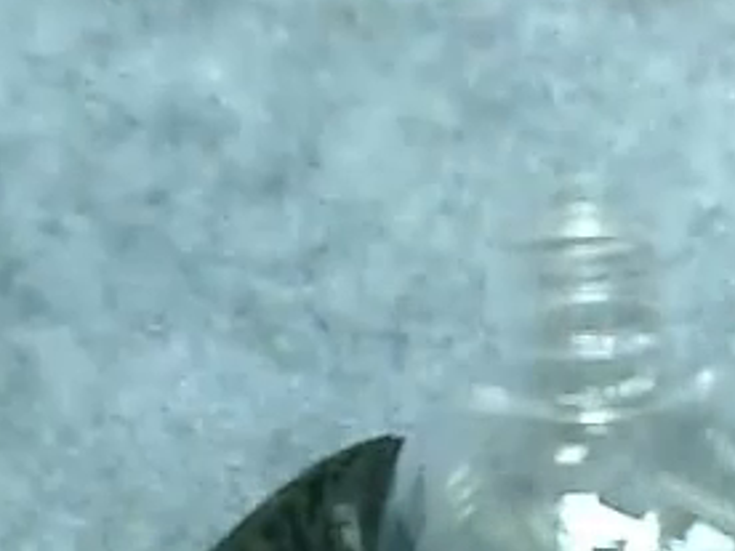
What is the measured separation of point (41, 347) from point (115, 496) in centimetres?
1.8

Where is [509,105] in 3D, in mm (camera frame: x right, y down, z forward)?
(14, -16, 115)

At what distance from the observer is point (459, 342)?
4.87 inches

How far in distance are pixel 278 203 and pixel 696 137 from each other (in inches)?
1.66

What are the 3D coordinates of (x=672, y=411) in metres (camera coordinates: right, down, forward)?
(0.029, 0.013, 0.113)

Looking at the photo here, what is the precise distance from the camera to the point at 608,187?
0.380 feet

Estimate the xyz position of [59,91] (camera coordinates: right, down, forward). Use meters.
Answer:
(-0.029, -0.018, 0.124)

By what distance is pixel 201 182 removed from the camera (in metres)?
0.12

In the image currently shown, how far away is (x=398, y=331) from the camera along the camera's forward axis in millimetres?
125

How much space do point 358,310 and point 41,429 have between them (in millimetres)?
37

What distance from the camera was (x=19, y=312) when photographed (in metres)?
0.13

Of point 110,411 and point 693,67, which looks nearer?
point 693,67

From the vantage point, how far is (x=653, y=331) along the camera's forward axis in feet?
0.38

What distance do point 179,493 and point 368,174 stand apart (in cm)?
4.2

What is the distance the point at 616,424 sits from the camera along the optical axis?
0.376ft

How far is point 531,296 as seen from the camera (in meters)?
0.12

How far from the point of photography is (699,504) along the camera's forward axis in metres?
0.11

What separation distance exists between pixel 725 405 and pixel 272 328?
0.05 metres

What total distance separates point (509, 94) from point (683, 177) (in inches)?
0.74

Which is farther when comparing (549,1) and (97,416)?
(97,416)
